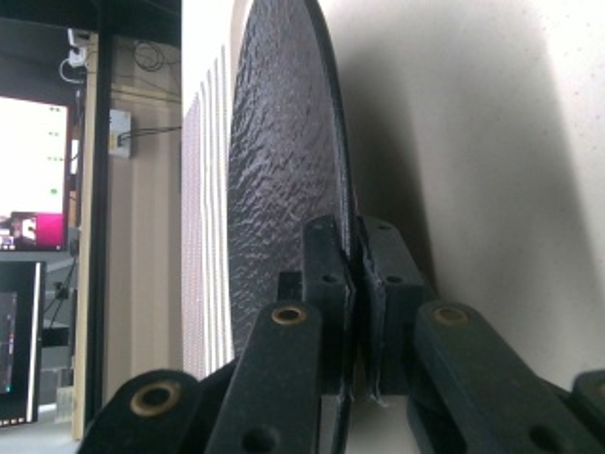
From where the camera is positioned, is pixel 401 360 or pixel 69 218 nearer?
pixel 401 360

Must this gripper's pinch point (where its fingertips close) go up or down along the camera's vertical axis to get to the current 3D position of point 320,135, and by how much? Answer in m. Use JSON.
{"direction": "up", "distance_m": 0.036}

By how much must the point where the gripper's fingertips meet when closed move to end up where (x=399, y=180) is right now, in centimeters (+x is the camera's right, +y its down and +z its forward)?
(2.6, -2.4, 4.2)

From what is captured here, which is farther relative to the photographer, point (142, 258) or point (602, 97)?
point (142, 258)

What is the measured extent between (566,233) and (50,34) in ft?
6.461

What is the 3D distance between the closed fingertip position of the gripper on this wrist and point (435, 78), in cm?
7.2

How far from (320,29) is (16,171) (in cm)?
184.8

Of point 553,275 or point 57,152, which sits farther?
point 57,152

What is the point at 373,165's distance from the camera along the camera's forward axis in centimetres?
16.8

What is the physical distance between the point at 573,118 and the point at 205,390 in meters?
0.102

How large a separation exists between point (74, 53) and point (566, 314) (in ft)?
6.301

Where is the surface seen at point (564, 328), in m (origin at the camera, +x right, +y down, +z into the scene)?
(0.064, 0.025, 0.099)

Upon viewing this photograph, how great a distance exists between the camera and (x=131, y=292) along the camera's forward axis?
1403 mm

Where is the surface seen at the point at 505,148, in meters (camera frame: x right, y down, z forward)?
(0.057, -0.022, 0.115)

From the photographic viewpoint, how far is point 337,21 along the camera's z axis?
19.8 centimetres

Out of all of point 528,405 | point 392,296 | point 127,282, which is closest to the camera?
point 528,405

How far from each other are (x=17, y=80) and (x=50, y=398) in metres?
1.282

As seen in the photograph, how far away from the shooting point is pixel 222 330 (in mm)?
349

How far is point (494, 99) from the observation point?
11.9cm

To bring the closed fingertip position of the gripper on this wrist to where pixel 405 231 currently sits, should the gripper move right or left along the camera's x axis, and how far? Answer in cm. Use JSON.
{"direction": "right", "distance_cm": 2.7}

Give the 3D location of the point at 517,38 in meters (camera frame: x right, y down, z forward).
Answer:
(0.060, -0.052, 0.113)

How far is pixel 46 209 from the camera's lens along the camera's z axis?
1.614 m

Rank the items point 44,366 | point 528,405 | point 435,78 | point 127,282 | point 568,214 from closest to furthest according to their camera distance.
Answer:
point 528,405 < point 568,214 < point 435,78 < point 127,282 < point 44,366

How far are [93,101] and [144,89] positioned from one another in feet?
1.028

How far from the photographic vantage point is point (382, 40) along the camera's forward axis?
0.545 ft

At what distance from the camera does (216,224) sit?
14.78 inches

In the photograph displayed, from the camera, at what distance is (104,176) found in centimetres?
117.6
